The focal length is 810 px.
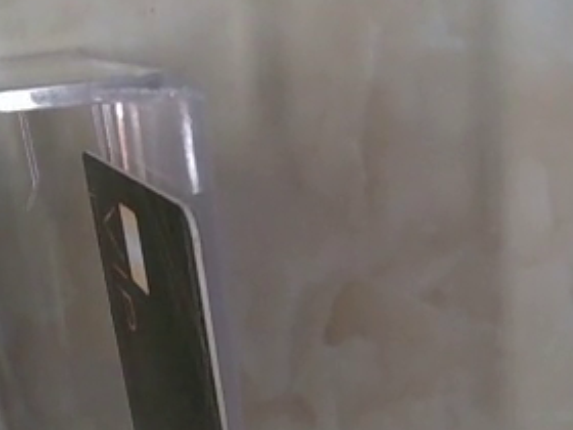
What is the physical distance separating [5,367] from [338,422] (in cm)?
6.5

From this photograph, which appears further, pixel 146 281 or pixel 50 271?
pixel 50 271

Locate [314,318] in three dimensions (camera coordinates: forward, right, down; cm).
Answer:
(15.4, 0.5, 2.0)

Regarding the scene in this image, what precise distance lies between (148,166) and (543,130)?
7.2cm

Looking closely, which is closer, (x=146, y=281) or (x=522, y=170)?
(x=146, y=281)

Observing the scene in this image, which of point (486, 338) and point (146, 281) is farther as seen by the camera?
point (486, 338)

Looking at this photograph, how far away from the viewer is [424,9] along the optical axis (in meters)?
0.142

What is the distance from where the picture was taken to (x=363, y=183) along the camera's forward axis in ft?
0.487

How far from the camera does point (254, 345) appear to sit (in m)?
0.155

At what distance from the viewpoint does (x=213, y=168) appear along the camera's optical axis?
0.480ft

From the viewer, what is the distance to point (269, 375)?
0.157m

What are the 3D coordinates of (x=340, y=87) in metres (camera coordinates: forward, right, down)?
(0.144, 0.010, -0.023)

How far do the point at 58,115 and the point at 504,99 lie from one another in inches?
3.13

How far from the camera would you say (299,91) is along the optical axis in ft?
0.472

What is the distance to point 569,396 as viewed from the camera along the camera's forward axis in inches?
6.35

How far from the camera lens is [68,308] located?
15.0 centimetres

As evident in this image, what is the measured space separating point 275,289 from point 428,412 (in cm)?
4.1

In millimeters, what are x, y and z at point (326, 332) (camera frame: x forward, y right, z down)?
(155, 8, 23)

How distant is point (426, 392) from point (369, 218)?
0.038 meters

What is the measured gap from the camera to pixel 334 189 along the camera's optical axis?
0.149 metres
